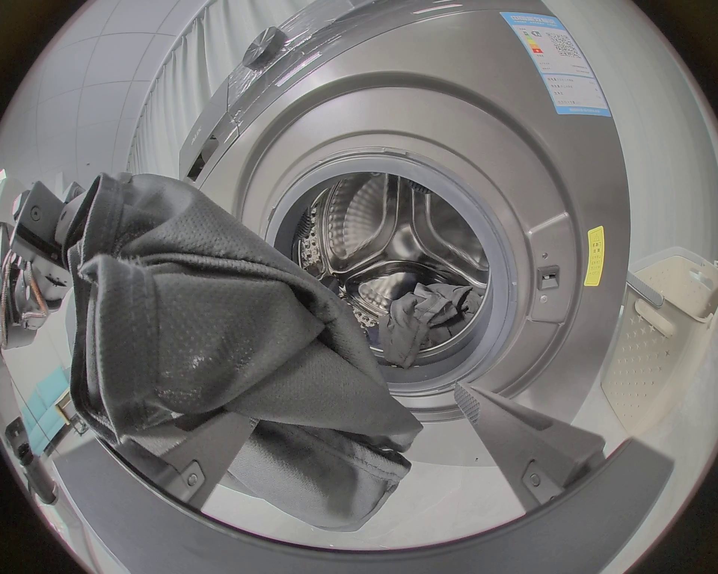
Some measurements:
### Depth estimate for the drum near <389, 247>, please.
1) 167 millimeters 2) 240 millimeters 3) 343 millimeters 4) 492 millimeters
4) 492 millimeters

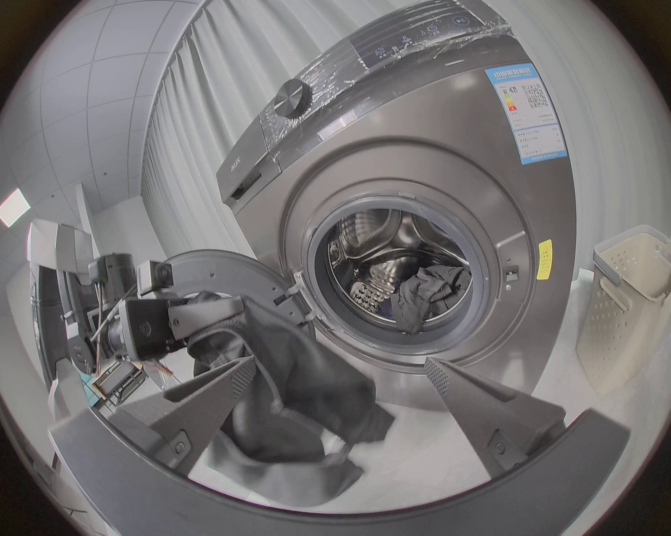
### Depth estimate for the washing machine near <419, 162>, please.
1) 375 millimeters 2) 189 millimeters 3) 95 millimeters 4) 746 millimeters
2) 189 millimeters

